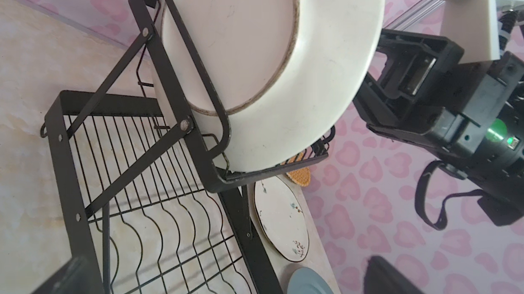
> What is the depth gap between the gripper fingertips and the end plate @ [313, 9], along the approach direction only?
Roughly 12.6 centimetres
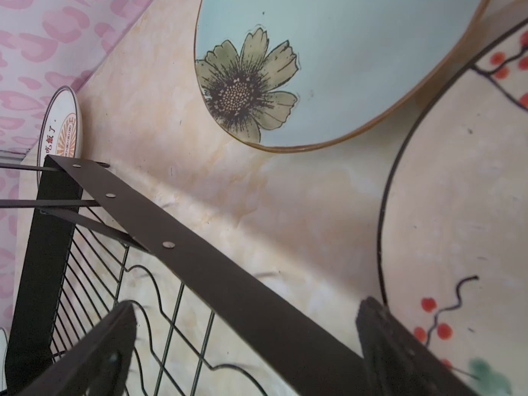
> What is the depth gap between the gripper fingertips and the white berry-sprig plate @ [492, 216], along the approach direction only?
Roughly 2.6 centimetres
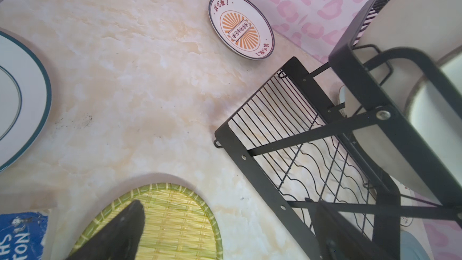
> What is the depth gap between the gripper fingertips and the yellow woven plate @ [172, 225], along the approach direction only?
Roughly 9.1 centimetres
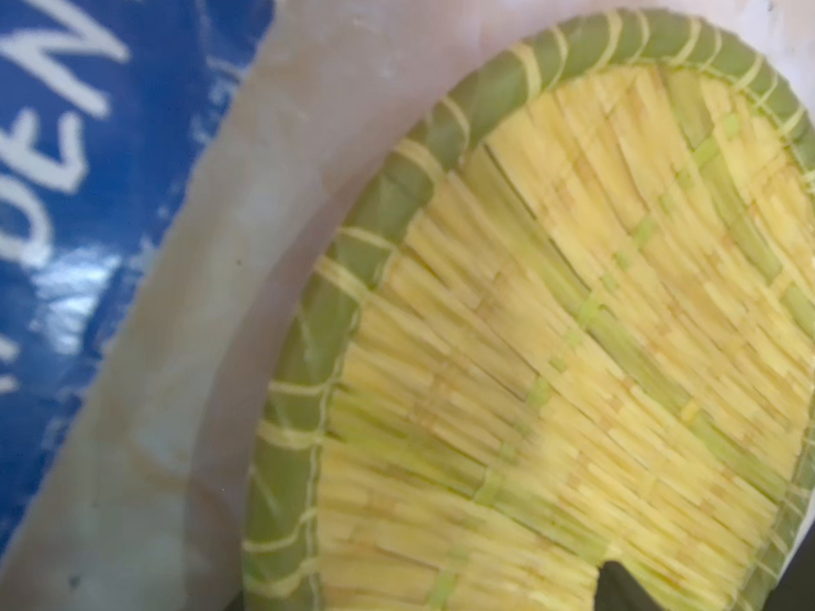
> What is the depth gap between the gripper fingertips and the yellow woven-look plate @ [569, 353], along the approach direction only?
Roughly 4.4 centimetres
